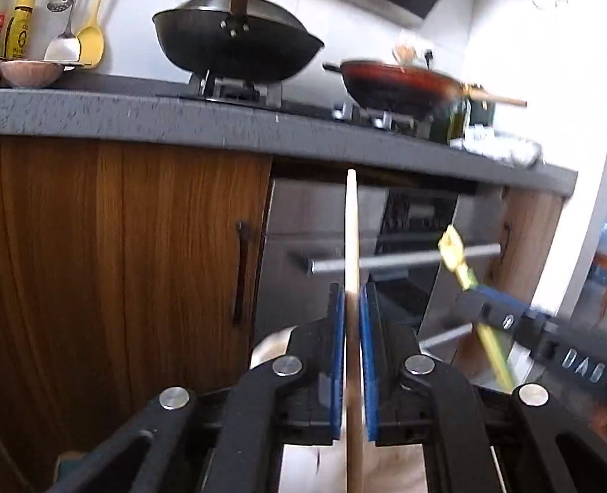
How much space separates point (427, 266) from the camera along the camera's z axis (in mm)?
679

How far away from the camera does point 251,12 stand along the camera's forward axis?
0.484 meters

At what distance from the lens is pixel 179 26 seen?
51.1 cm

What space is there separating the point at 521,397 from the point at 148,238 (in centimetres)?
41.1

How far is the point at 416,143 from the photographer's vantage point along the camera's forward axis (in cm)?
50.7

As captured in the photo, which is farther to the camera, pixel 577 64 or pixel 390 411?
pixel 577 64

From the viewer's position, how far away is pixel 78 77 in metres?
0.651

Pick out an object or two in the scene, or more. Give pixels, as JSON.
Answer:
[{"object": "thin wooden chopstick", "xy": [352, 247]}]

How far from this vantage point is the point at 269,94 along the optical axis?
25.77 inches

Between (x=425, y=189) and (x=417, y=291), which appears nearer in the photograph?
(x=425, y=189)

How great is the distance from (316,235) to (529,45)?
1.163 m

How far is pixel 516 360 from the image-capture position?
3.644 feet

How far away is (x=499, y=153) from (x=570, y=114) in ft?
1.237

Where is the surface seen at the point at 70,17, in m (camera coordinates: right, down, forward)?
(-0.584, -0.512, 0.596)

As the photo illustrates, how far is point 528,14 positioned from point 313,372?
1.492 metres

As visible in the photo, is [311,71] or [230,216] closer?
[230,216]

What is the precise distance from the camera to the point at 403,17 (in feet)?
3.244

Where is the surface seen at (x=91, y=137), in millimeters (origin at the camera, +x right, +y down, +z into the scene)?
(-216, -101, 304)
